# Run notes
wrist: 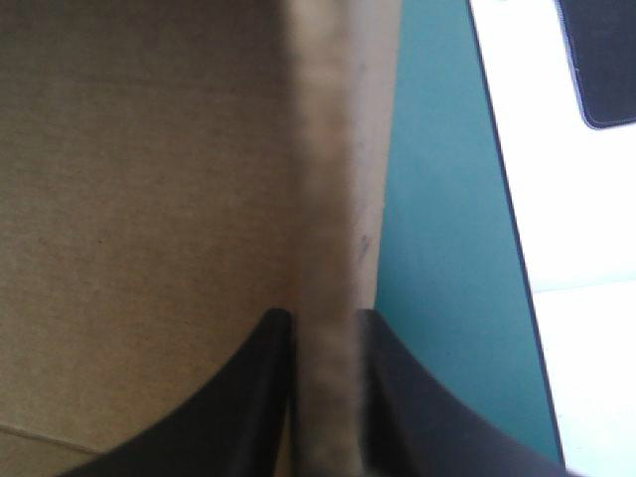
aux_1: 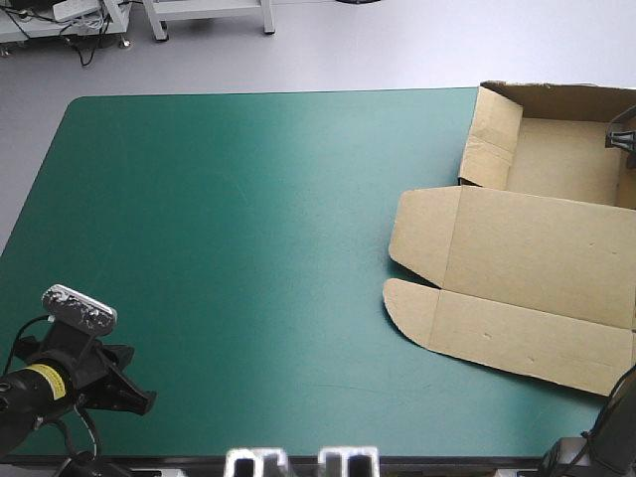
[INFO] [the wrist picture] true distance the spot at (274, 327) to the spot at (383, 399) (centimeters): 3.2
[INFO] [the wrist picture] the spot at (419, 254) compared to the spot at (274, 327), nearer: spot at (274, 327)
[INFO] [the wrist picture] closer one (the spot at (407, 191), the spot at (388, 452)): spot at (388, 452)
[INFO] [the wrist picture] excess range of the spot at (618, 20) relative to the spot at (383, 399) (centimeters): 14.6
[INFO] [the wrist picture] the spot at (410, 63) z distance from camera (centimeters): 22.7
